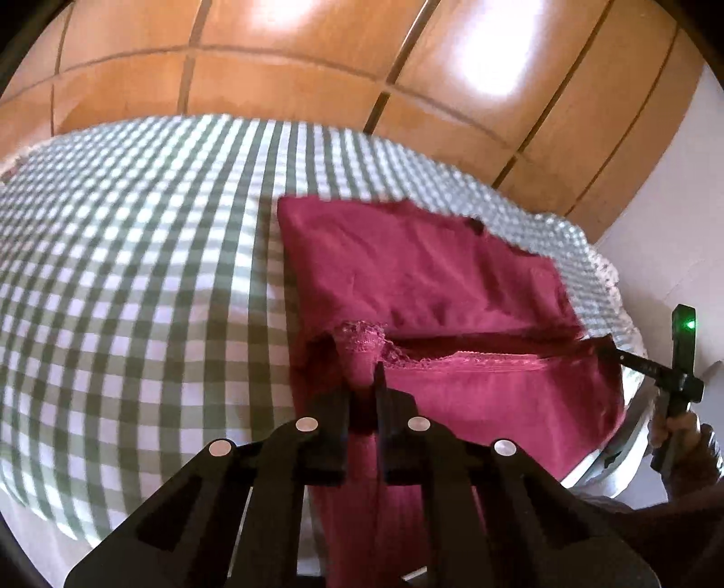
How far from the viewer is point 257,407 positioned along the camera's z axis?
6.44 inches

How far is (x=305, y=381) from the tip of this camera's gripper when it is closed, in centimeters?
6.2

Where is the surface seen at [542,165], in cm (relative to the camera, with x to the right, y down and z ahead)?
(53.0, -41.4, 63.2)

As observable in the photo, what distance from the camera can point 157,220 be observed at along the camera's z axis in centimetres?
21.7

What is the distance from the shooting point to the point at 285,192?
313mm

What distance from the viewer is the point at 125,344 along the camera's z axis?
0.146 m

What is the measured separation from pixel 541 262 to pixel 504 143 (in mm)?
389

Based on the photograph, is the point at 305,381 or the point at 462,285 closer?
the point at 305,381

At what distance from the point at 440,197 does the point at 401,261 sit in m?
0.260

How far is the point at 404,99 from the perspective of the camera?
46.5cm

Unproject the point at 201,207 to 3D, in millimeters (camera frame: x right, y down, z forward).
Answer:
(-171, -103, 249)

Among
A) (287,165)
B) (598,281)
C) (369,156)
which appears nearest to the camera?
(287,165)

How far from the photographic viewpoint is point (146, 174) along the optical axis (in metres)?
0.246

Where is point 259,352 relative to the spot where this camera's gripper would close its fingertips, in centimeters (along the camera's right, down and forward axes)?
(-7.4, -0.1, 5.7)

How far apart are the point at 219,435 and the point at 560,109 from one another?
0.917 metres

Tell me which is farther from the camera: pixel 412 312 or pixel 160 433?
pixel 412 312

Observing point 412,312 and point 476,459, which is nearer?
point 476,459

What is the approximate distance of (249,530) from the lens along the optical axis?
1.57 inches

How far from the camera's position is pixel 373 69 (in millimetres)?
402

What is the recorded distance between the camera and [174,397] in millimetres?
143

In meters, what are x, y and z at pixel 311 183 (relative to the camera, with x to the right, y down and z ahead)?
(-0.069, -0.160, 0.343)

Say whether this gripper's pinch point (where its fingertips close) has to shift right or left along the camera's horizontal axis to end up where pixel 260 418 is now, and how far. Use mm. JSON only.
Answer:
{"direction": "left", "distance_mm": 65}

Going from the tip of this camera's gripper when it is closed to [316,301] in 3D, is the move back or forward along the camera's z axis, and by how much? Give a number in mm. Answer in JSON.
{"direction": "forward", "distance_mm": 74}

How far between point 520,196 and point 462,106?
0.374m

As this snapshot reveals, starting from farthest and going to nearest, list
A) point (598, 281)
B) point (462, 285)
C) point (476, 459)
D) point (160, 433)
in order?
point (598, 281)
point (462, 285)
point (160, 433)
point (476, 459)

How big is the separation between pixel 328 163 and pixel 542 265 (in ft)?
1.243

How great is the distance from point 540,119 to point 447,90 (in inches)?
11.40
